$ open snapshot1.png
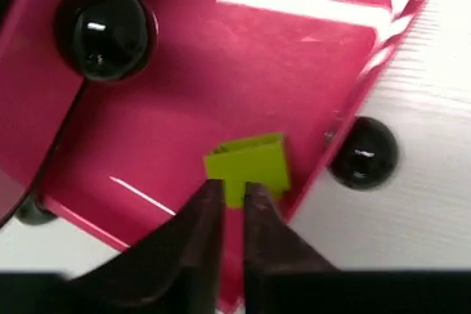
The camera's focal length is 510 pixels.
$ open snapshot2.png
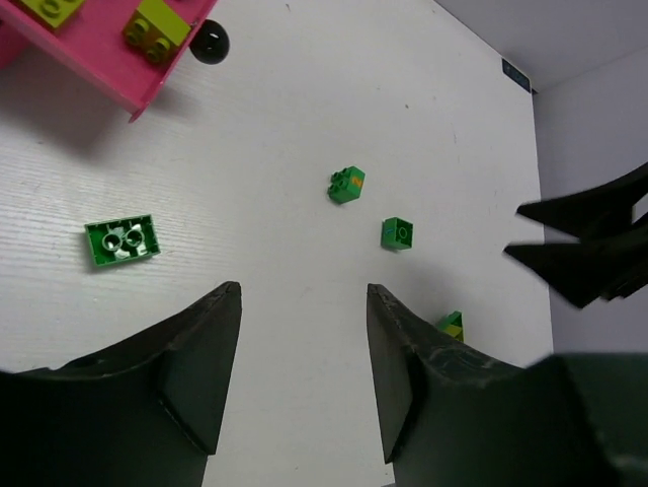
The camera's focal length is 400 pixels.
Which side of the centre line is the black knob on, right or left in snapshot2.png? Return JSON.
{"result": "left"}
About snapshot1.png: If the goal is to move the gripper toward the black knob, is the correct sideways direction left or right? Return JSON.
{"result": "right"}
